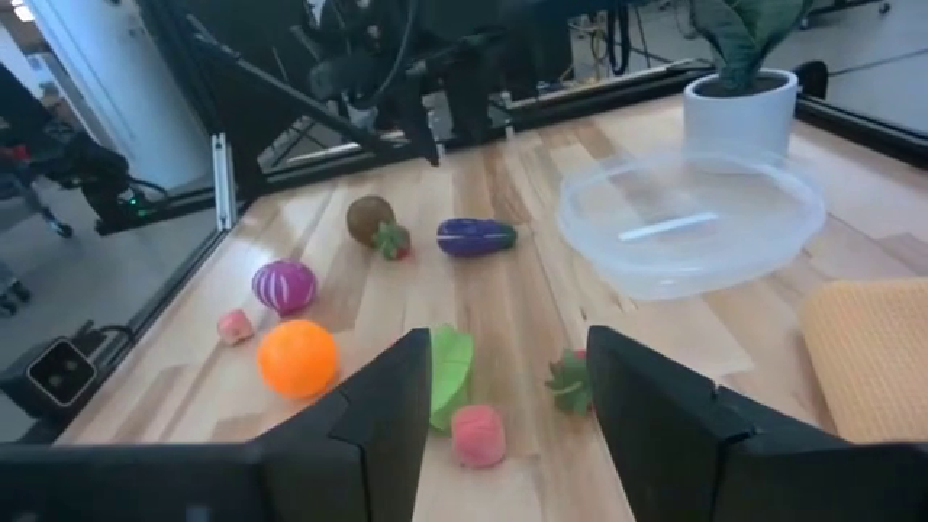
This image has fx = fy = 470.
you're the gripper. is the magenta white-striped ball less than 52 cm from your fingertips? Write 1 for yes and 0 for no.
1
Side offset from my fingertips to the small red strawberry near (392, 238)?
8.3 cm left
How far is the purple eggplant in front of your fingers, counting only the gripper's forward direction?
about 31.6 cm
lateral delta fingertips to the kiwi
11.2 cm left
how far left-right is the purple eggplant relative to the hand
0.6 cm left
fingertips to the kiwi, forward component along the gripper's pointing direction only?
about 38.2 cm
